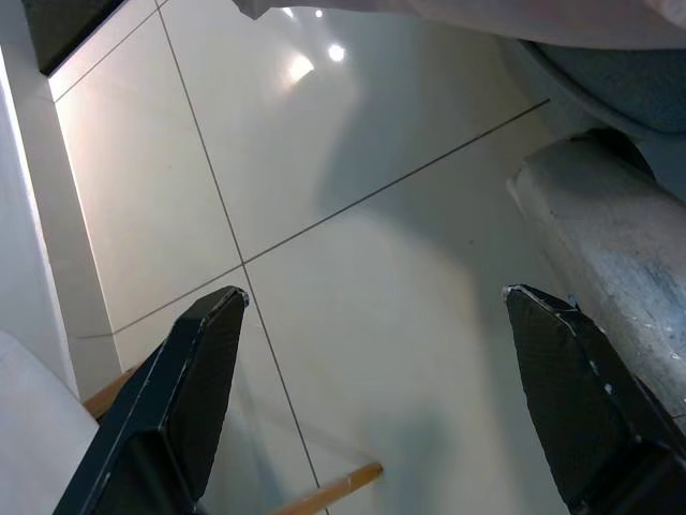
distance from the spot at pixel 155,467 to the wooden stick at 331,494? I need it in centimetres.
65.5
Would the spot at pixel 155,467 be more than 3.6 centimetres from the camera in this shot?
yes
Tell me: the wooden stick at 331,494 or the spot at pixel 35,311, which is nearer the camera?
wooden stick at 331,494
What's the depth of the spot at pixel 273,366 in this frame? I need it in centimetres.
76.7
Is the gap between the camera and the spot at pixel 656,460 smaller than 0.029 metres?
no
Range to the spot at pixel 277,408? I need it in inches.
29.8
